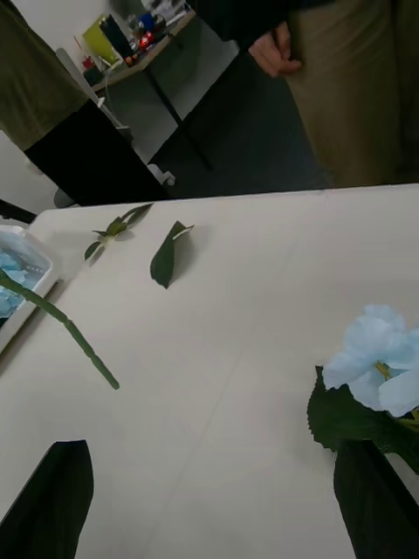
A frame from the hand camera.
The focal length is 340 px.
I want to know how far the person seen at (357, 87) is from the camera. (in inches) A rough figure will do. Roughly 23 inches from the viewpoint.
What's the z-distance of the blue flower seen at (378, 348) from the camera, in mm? I'd say 181 millimeters.
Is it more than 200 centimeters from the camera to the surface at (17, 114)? No.
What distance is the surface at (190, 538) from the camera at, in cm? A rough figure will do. The surface at (190, 538) sits about 26 centimeters away.
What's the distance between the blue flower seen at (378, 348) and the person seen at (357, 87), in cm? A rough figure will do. Close to 58 centimeters.
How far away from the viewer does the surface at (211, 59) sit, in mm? Somewhere near 2866 millimeters.
